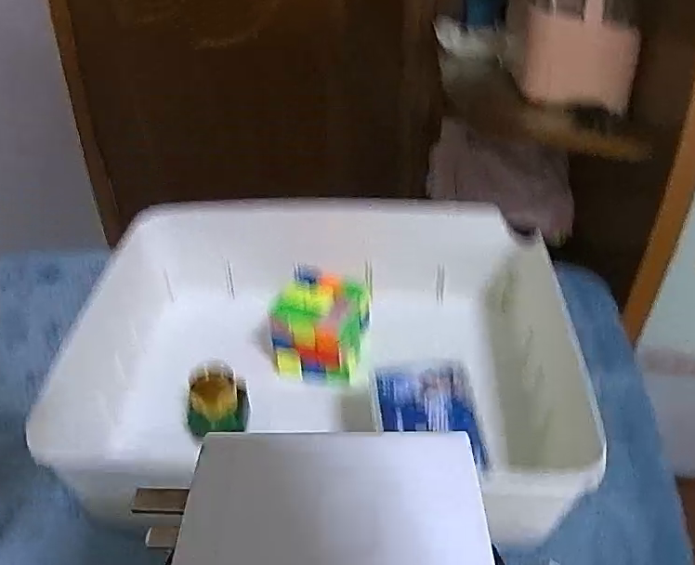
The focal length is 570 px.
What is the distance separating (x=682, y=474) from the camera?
1063 mm

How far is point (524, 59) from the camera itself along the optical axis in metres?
0.809

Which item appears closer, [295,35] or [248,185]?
[295,35]

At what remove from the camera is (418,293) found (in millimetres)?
480

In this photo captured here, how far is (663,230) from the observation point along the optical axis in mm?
713

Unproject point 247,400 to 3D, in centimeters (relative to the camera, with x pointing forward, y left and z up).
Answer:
(38.0, 6.8, -7.9)

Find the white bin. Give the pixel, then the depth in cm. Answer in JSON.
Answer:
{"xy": [552, 404], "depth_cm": 33.9}

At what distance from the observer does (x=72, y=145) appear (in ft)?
4.541

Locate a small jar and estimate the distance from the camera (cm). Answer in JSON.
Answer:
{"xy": [217, 400], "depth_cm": 35.0}

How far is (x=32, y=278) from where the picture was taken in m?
0.532

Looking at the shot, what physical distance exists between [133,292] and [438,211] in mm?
240

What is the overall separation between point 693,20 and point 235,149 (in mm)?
1108

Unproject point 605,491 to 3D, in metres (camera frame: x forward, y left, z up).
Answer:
(0.330, -0.171, -0.129)

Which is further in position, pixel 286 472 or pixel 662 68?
pixel 662 68

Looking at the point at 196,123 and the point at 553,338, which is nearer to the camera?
the point at 553,338

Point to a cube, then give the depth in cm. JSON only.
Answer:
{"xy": [321, 335], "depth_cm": 38.1}

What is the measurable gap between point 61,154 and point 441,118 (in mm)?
942

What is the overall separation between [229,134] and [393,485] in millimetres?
1404

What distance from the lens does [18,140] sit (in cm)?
115.3

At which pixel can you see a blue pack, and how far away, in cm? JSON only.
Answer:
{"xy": [431, 409], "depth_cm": 31.0}

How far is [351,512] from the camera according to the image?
9.5 cm
